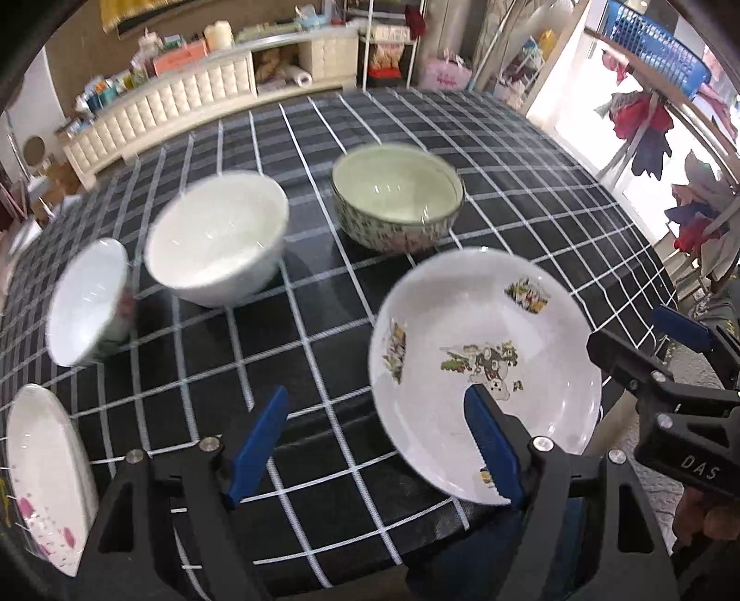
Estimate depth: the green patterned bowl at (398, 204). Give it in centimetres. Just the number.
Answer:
24.4
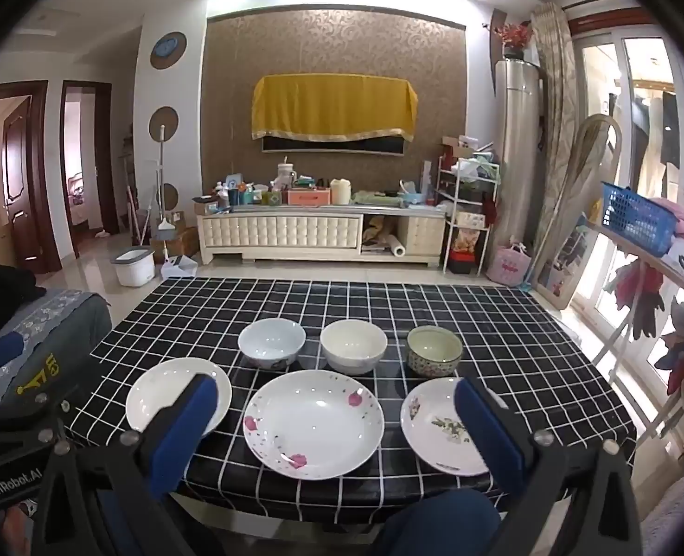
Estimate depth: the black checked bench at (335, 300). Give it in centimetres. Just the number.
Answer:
68.9
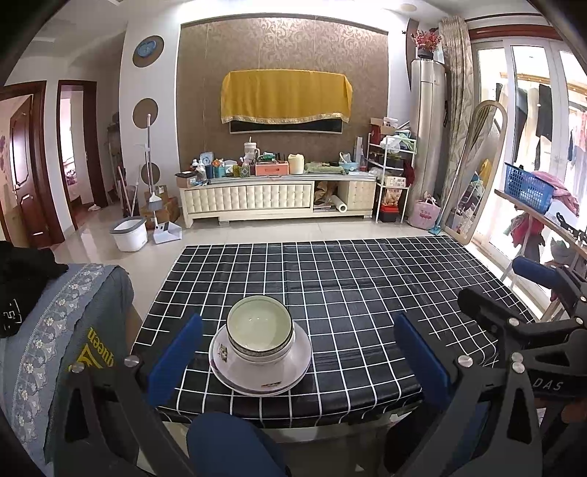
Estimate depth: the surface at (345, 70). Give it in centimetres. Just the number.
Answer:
162.8
